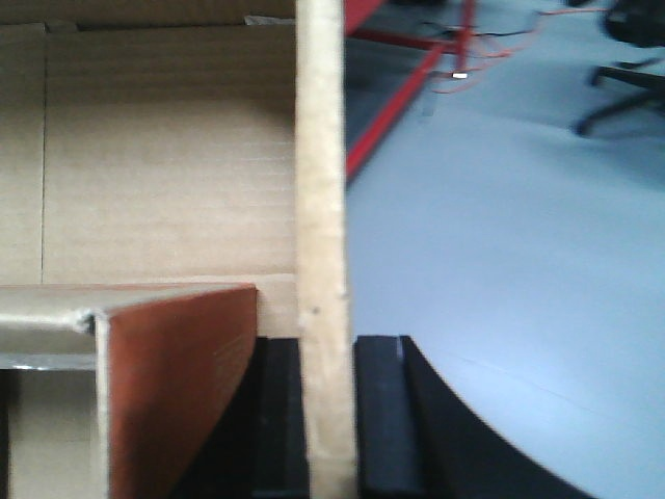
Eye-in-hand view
> How much distance separates the camera from the spot at pixel (x=323, y=480)?
7.7 centimetres
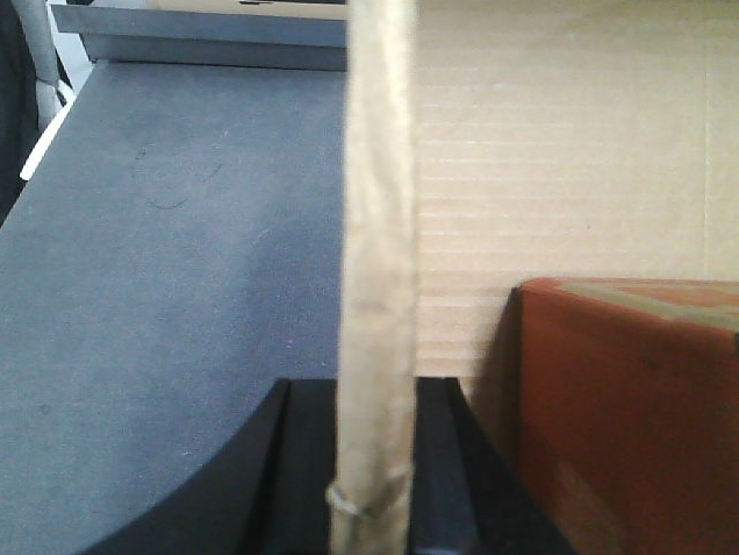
> How much distance separates the camera from the spot at pixel (x=430, y=485)?
7.6 centimetres
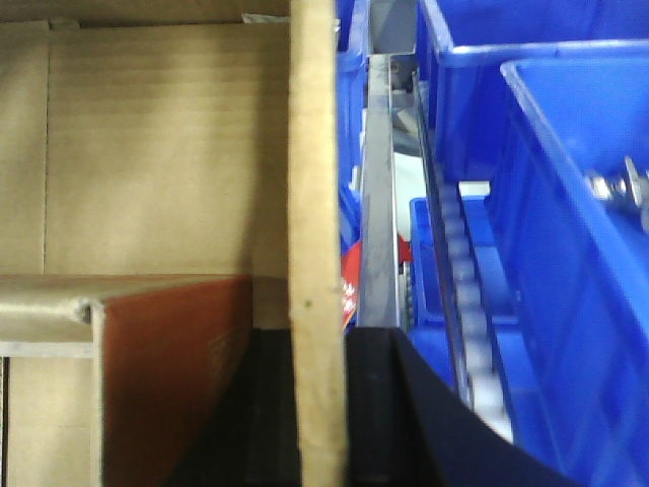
> How much distance separates the camera from the spot at pixel (x=461, y=144)?
61.8 centimetres
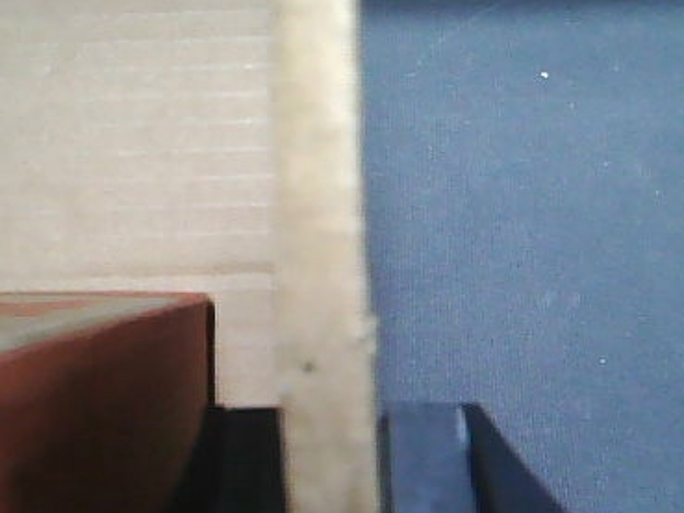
> How much distance separates the camera from the spot at pixel (x=456, y=373)?
49.4 centimetres
